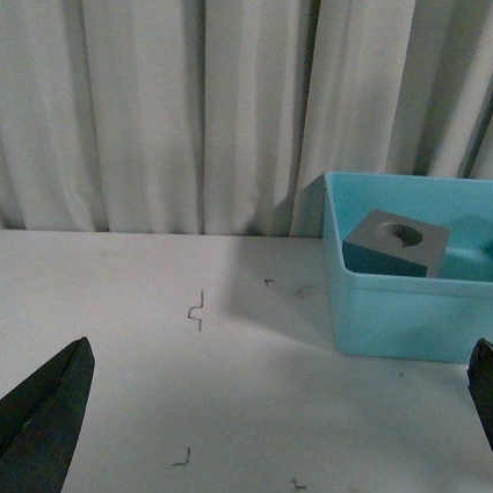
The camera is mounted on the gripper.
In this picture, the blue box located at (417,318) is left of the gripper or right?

right

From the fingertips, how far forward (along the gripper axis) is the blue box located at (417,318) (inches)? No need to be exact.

approx. 10 inches

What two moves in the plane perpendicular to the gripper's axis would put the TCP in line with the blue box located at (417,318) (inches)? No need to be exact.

right: 6 inches and down: 8 inches

